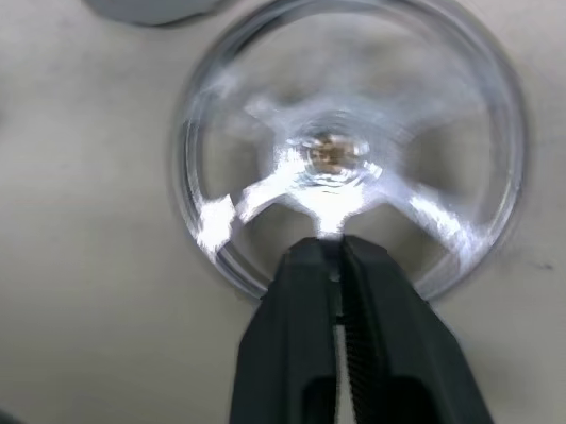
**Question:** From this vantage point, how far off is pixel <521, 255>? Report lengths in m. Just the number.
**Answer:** 0.104

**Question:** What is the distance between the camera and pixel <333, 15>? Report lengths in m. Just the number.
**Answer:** 0.118

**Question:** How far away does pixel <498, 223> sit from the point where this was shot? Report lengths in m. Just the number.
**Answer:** 0.100

